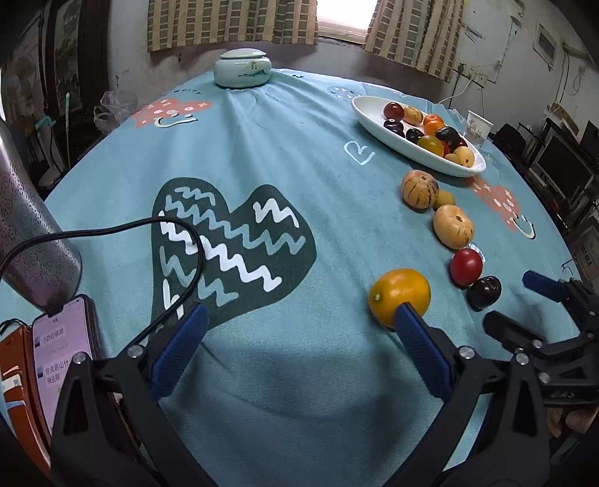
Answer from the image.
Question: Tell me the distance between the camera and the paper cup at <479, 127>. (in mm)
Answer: 363 millimetres

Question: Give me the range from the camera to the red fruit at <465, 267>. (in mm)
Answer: 150 millimetres

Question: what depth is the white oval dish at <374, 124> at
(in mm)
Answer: 267 millimetres

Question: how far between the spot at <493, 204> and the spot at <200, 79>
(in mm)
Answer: 687 millimetres

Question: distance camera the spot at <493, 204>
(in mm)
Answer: 261 millimetres

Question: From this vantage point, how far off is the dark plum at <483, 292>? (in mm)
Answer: 134 millimetres

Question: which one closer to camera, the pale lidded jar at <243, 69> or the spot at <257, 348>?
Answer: The spot at <257, 348>

